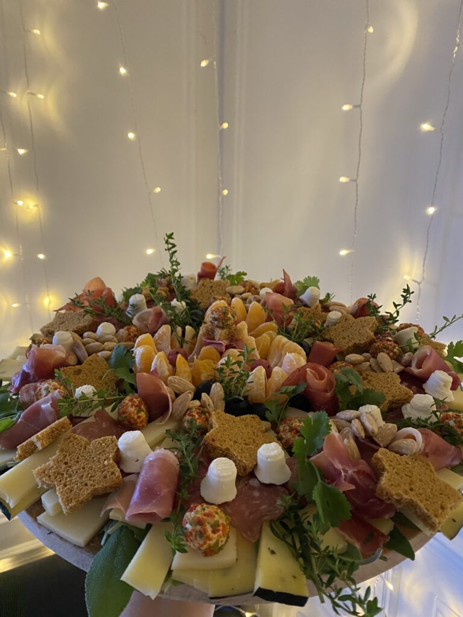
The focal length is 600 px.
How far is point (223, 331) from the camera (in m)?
0.506
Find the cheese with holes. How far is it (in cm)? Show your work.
Location: (278, 572)
Edge pixels: (262, 523), (292, 605)
Size in the image = √((292 − 262)² + (605 − 523)²) = 87 px
Physical size ≈ 5.0 cm
Distance = focal length × physical size / size in the image = 600 × 5.0 / 87 = 34.5 cm
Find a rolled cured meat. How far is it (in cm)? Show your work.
Location: (154, 488)
Edge pixels: (142, 521), (169, 450)
Size in the image = √((169 − 142)² + (521 − 450)²) = 76 px
Physical size ≈ 4.8 cm
Distance = focal length × physical size / size in the image = 600 × 4.8 / 76 = 37.9 cm
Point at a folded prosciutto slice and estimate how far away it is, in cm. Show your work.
Location: (351, 478)
Edge pixels: (323, 444), (386, 517)
Size in the image = √((386 − 323)² + (517 − 444)²) = 96 px
Physical size ≈ 6.1 cm
Distance = focal length × physical size / size in the image = 600 × 6.1 / 96 = 38.1 cm
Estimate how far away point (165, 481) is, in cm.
38.2
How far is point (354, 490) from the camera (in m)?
0.384
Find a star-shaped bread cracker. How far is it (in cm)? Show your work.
Location: (81, 470)
Edge pixels: (46, 488), (117, 451)
Size in the image = √((117 − 46)² + (488 − 451)²) = 80 px
Physical size ≈ 5.2 cm
Distance = focal length × physical size / size in the image = 600 × 5.2 / 80 = 39.0 cm
